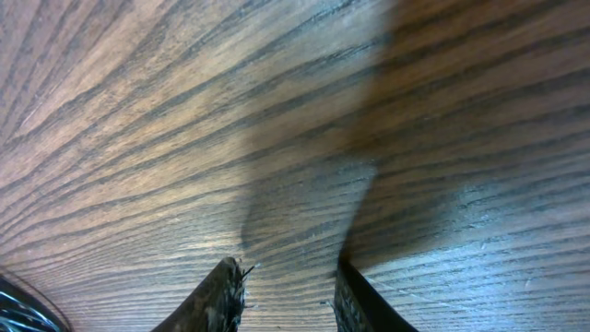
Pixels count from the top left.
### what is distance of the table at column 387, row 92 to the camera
61 mm

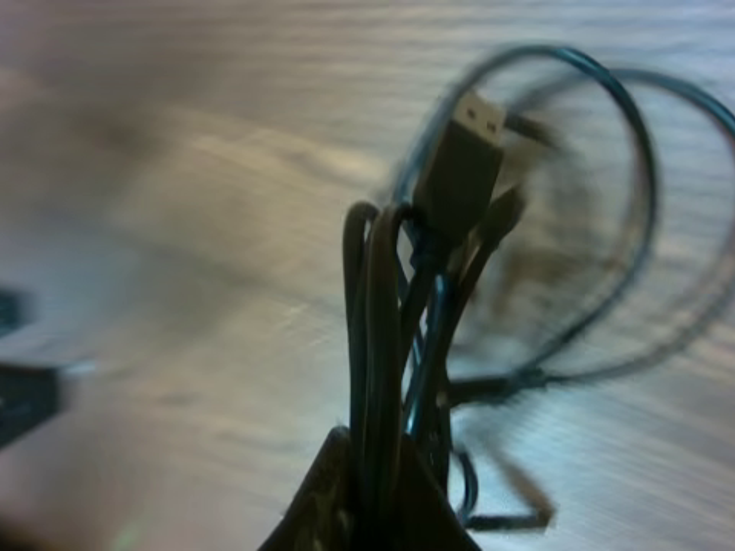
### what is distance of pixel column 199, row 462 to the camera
313 mm

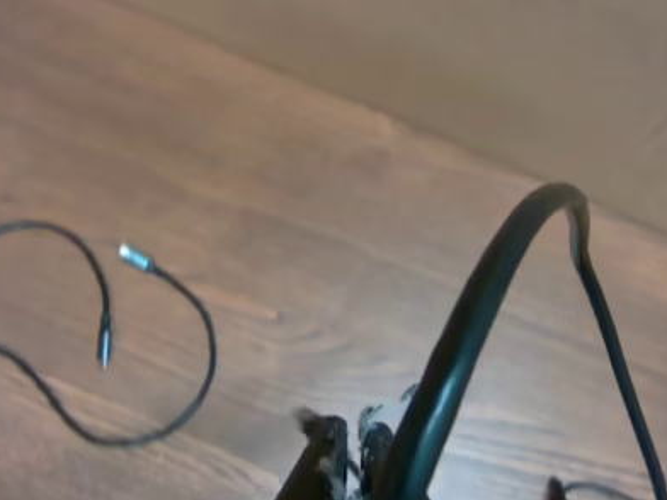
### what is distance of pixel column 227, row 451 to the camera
436 mm

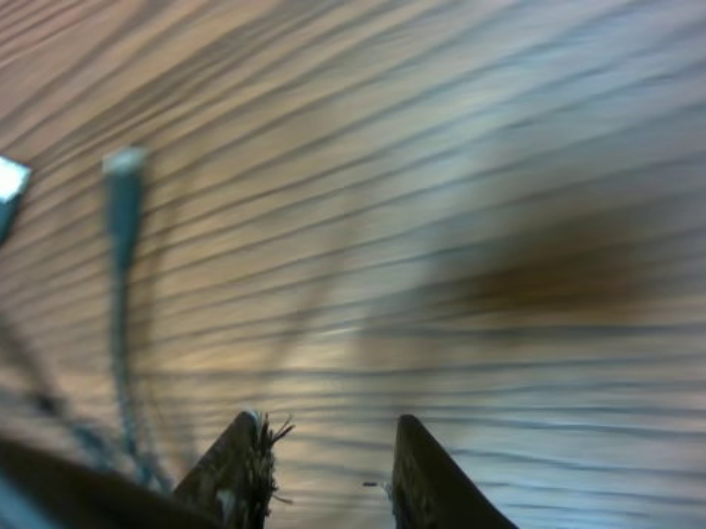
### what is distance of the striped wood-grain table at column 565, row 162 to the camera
117 mm

